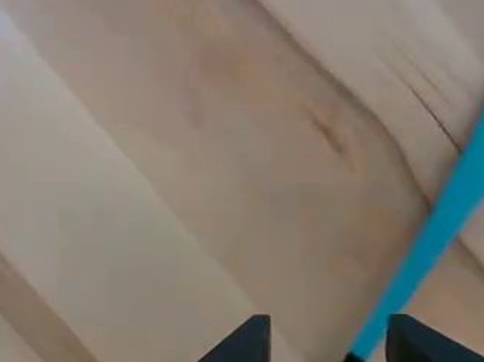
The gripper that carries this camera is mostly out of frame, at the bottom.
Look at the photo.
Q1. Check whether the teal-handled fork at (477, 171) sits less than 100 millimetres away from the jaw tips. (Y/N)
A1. Y

